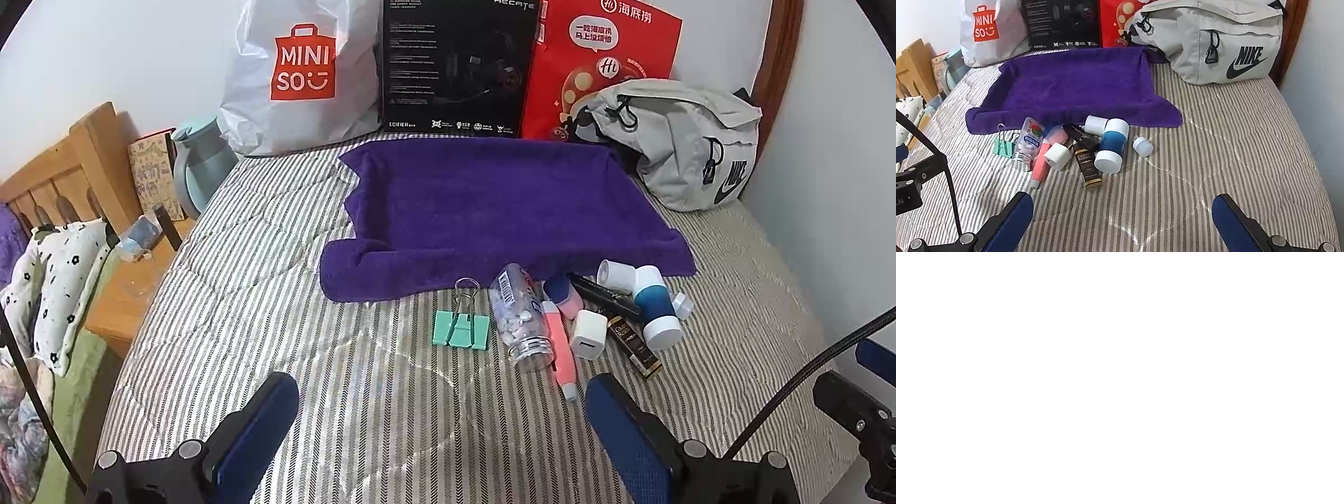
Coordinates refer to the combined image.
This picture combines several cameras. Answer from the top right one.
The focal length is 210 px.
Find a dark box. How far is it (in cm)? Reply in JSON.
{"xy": [1088, 170], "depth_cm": 28.2}
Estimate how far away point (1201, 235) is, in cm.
22.5
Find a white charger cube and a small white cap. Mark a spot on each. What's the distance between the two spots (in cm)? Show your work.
White charger cube: pixel (1056, 156), depth ≈ 28.0 cm
Small white cap: pixel (1142, 145), depth ≈ 29.7 cm
Gap in the image plane ≈ 12.0 cm
Depth gap = 29.7 − 28.0 = 1.7 cm
Total distance = √(gap in the image plane² + depth gap²) = √(12.0² + 1.7²) = 12.1 cm
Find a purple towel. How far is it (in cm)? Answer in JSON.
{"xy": [1074, 86], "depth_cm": 41.8}
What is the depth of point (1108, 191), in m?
0.270
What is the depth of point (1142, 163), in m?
0.301
